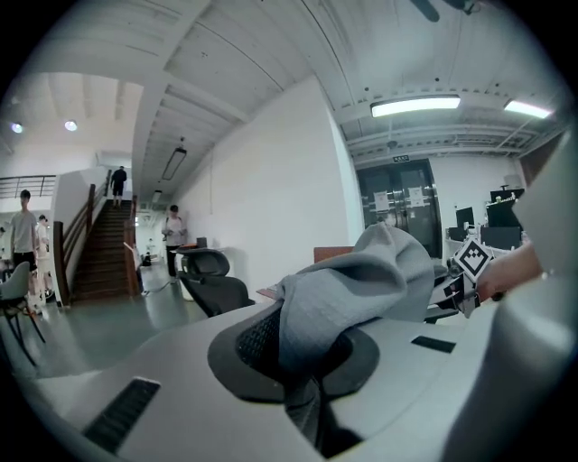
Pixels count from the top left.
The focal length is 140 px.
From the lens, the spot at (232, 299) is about 2.1ft away.
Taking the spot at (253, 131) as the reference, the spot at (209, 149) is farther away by 2.3ft.
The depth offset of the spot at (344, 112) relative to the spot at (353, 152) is -4.0ft.
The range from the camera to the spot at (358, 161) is 9.3ft.
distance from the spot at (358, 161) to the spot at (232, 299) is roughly 11.8ft
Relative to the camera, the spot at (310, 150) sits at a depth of 3.6ft.
